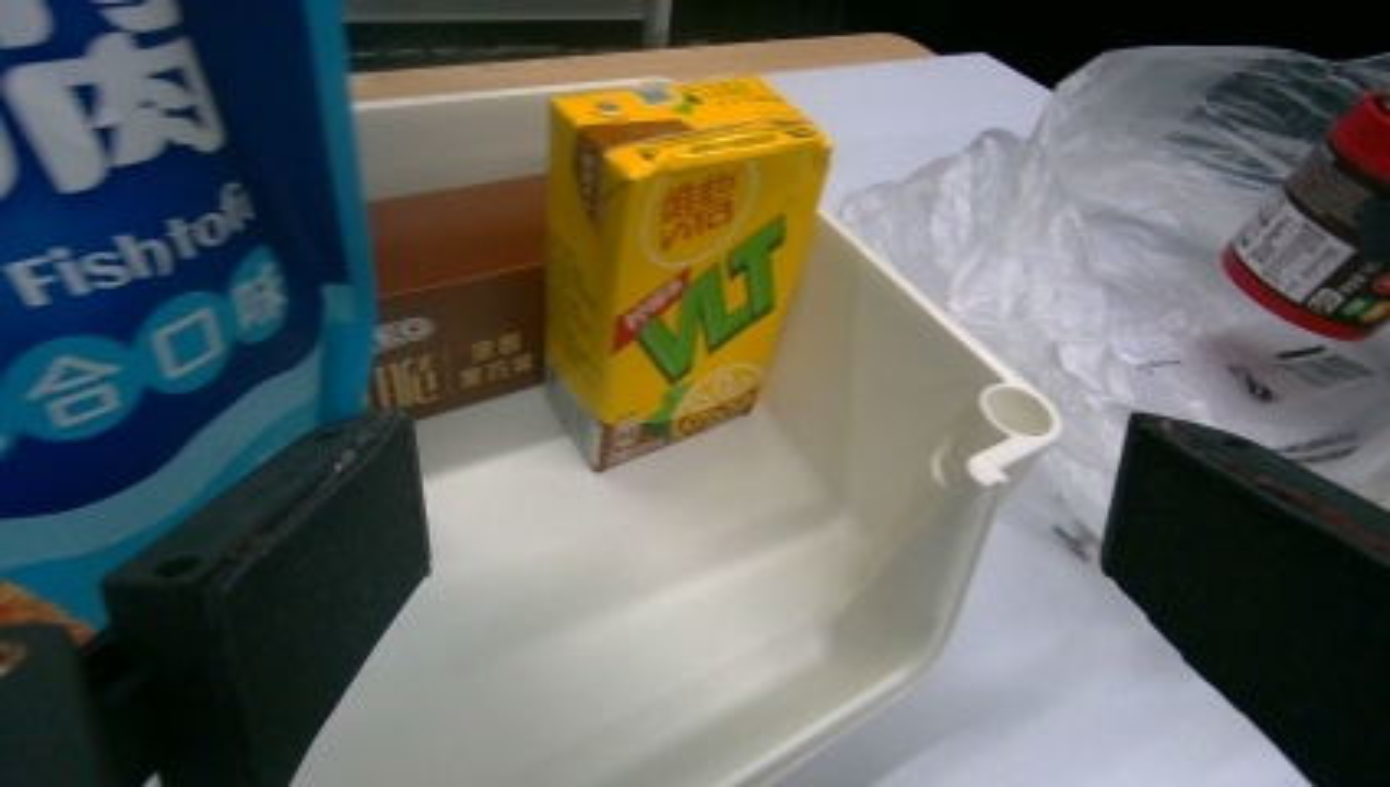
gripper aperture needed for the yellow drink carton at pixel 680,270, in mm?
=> 75 millimetres
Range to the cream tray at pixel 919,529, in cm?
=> 16.8 centimetres
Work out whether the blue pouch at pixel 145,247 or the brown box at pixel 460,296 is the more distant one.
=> the brown box
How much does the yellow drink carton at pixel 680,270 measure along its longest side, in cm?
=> 10.8 centimetres
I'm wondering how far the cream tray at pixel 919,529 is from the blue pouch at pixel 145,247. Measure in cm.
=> 15.7 centimetres
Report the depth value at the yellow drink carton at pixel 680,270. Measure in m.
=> 0.188 metres
